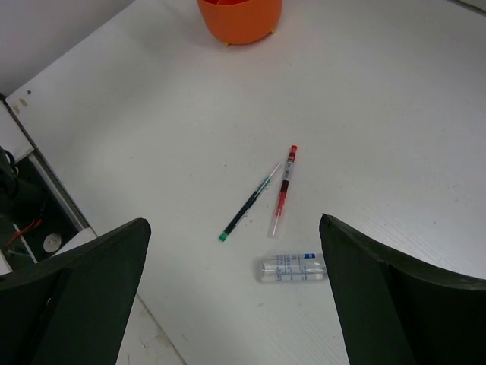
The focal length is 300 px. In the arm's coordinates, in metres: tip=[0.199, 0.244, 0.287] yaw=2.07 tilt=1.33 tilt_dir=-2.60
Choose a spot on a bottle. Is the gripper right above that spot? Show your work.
Bottle: pixel (294, 266)
Spot straight below the gripper: (274, 288)
Error right in the image ≈ 0.027 m
Error up in the image ≈ 0.022 m
Image right, in the arm's axes = (cos(yaw), sin(yaw)) = (cos(2.07), sin(2.07)) = (-0.479, 0.878)
Image up, in the arm's axes = (-sin(yaw), cos(yaw)) = (-0.878, -0.479)
Move = error right × image right + error up × image up = 0.027 × (-0.479, 0.878) + 0.022 × (-0.878, -0.479) = (-0.032, 0.013) m
Target = tip + move = (0.199, 0.244) + (-0.032, 0.013) = (0.167, 0.257) m
Distance to move = √((-0.032)² + 0.013²) = 0.035 m
Lined up (within 0.02 m)? 0.035 ≥ 0.02, so no
